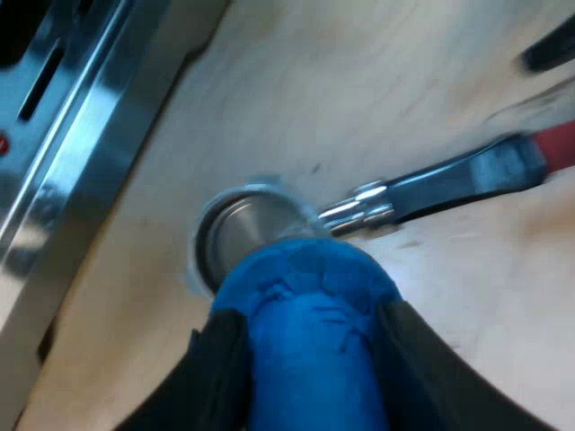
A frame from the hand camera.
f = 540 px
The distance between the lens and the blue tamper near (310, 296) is 11.6 cm.
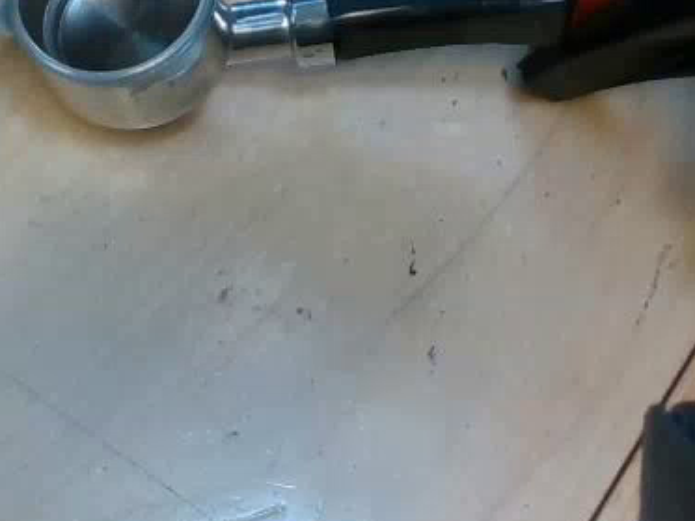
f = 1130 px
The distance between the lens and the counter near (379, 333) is 33.0 cm.
